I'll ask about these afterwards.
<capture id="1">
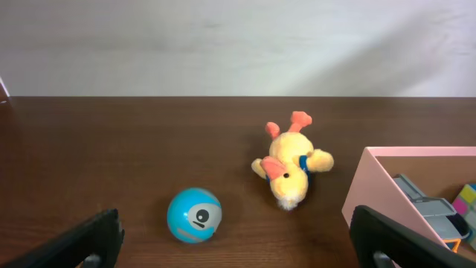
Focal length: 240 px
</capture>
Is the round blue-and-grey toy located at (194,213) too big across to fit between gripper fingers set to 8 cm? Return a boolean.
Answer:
false
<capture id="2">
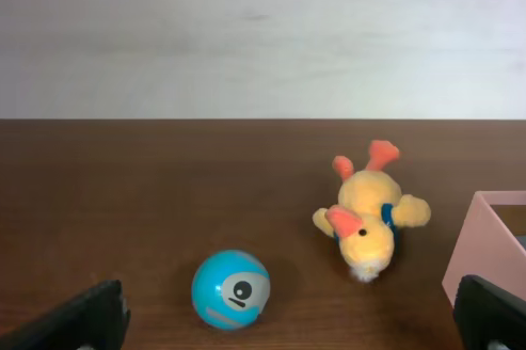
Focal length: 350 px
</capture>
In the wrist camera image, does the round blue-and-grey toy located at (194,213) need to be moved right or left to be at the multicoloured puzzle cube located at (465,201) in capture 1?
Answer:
right
